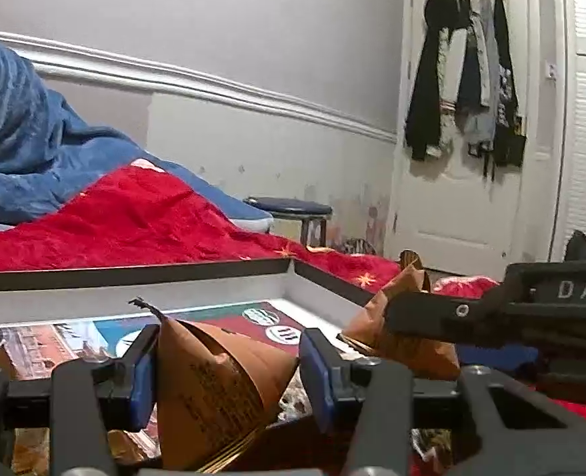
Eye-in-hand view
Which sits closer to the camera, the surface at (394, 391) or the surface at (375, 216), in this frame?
surface at (394, 391)
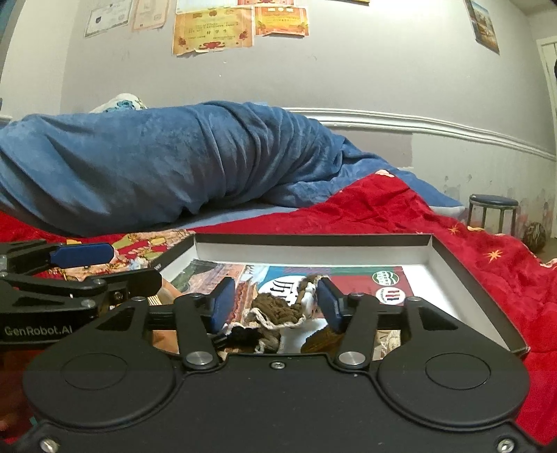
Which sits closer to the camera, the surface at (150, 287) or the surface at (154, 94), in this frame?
surface at (150, 287)
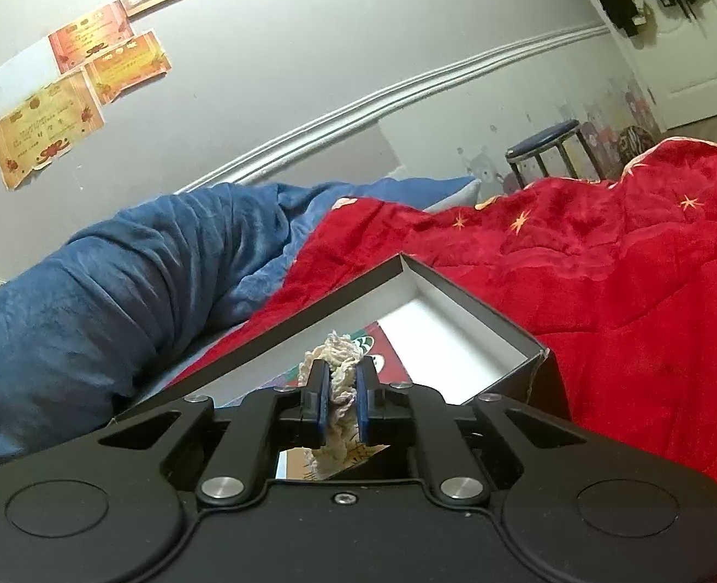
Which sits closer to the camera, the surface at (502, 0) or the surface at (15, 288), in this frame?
surface at (15, 288)
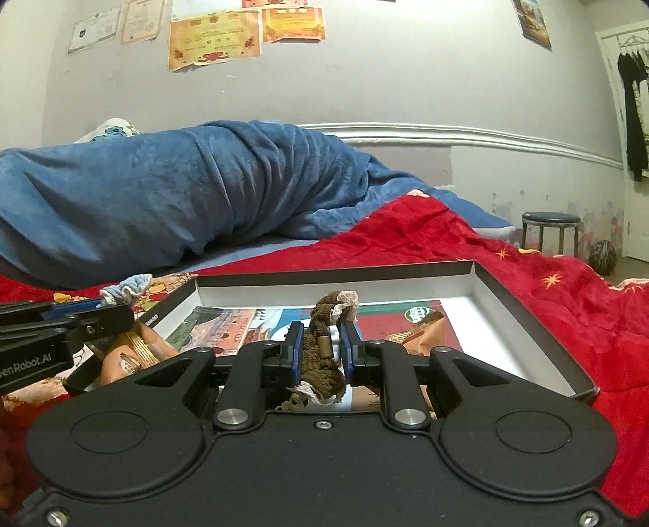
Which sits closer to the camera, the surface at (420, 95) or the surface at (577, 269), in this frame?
surface at (577, 269)
